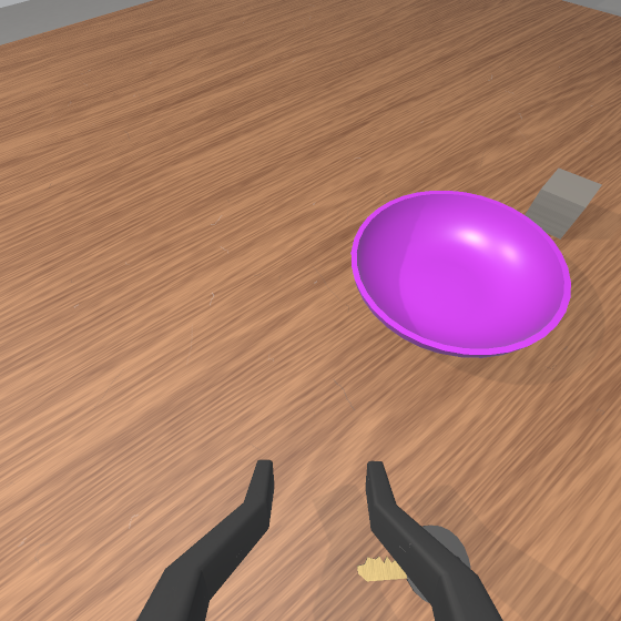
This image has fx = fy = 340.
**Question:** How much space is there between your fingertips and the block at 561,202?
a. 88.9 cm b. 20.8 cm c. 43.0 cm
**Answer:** b. 20.8 cm

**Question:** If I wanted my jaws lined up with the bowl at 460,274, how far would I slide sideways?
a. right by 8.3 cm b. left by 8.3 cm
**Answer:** a. right by 8.3 cm

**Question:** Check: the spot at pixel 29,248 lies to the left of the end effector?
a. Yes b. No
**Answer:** a. Yes

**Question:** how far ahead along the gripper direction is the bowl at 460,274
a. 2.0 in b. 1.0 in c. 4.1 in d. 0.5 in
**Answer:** c. 4.1 in

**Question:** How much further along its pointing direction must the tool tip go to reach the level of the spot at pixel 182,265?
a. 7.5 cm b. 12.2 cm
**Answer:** b. 12.2 cm

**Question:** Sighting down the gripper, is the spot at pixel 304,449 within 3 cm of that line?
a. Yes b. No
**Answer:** a. Yes

